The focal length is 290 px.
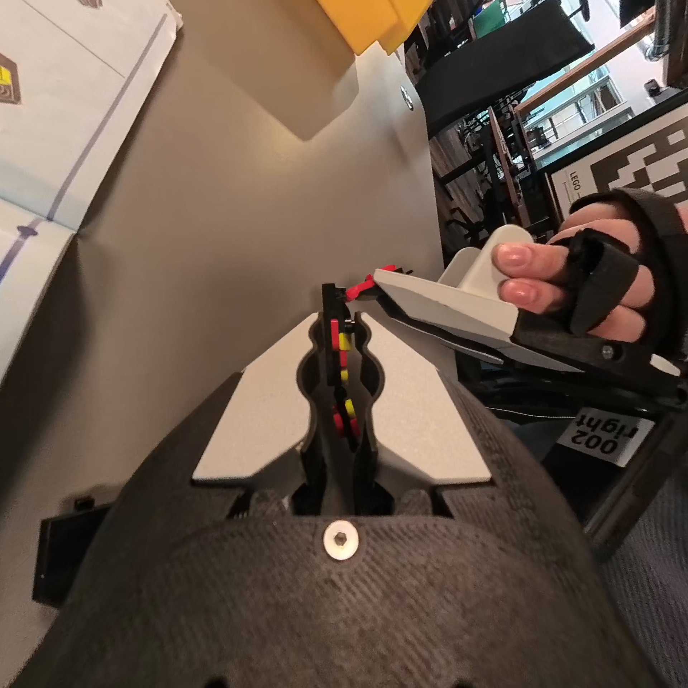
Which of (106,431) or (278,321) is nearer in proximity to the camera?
(106,431)

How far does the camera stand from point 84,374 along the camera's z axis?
84 millimetres

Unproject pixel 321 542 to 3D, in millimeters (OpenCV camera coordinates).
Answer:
(-4, 34, 50)

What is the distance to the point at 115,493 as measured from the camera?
0.272 feet

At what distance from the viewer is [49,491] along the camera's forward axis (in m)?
0.074

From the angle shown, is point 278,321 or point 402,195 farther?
point 402,195

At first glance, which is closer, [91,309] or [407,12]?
[91,309]

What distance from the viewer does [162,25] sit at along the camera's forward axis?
0.131 meters

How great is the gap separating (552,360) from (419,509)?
0.354 feet

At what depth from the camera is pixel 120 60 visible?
11.3 centimetres

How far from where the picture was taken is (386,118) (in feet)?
1.112

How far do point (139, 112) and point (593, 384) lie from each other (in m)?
0.234

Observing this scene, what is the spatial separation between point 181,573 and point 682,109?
3.127 ft

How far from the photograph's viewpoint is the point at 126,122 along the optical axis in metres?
0.109

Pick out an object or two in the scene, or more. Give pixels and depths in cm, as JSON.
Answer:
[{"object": "beige table", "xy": [223, 204], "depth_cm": 13.6}, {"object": "long black lego strip", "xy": [330, 310], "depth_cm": 13.7}, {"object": "yellow box", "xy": [372, 22], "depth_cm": 28.4}]

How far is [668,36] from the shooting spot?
13.407 ft

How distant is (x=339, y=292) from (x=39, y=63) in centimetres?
12.5

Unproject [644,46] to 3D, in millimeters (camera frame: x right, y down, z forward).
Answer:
(4778, -4726, 4584)
